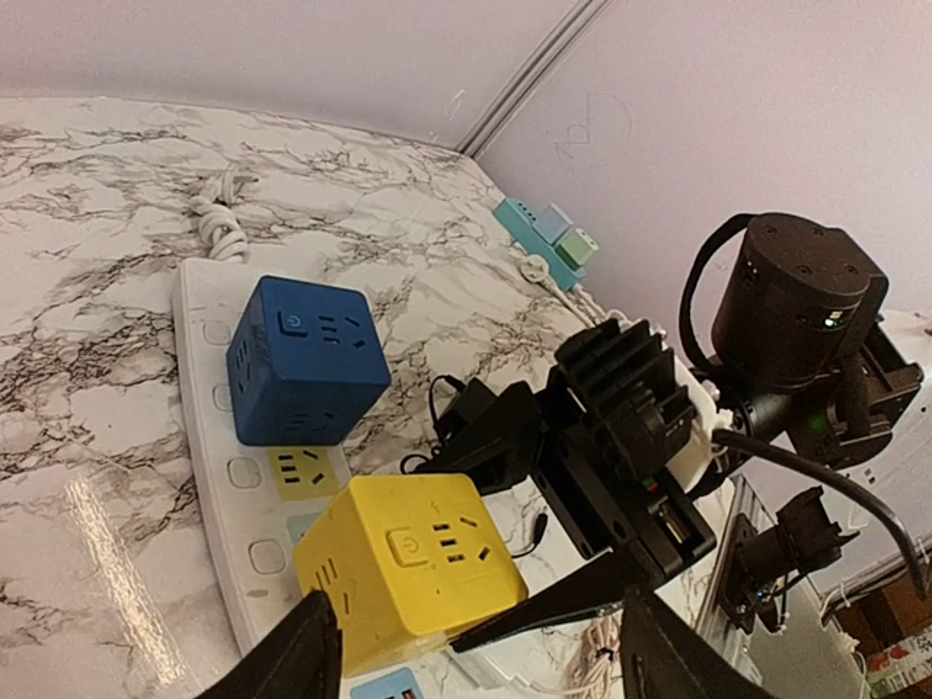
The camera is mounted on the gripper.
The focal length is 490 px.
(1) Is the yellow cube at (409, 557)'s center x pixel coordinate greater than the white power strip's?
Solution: Yes.
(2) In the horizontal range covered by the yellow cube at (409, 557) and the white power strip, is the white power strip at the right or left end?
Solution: Left.
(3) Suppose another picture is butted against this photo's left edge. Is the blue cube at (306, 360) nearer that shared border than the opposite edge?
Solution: Yes.
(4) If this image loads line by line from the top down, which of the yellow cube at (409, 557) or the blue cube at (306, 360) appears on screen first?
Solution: The blue cube.
